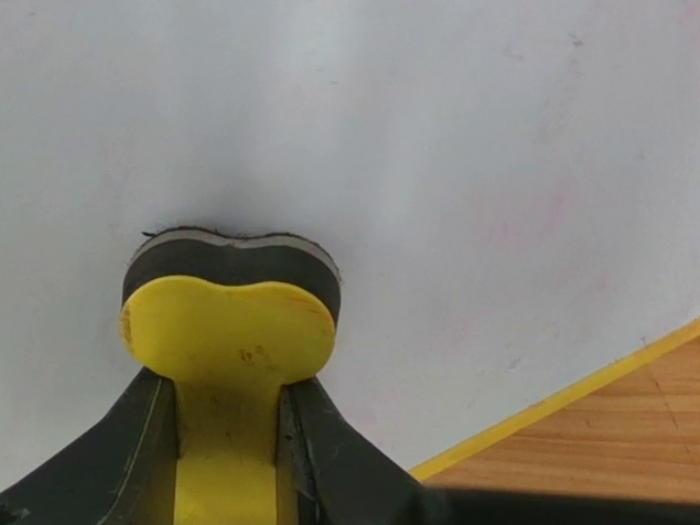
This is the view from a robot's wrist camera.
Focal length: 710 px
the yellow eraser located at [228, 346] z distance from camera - 122 millimeters.
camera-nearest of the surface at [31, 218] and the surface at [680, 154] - The surface at [31, 218].
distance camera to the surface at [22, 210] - 123 millimeters.
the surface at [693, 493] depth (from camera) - 240 millimeters.
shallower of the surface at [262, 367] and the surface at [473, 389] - The surface at [262, 367].
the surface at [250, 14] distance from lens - 122 millimeters.
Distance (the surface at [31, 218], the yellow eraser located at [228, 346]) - 44 millimeters.
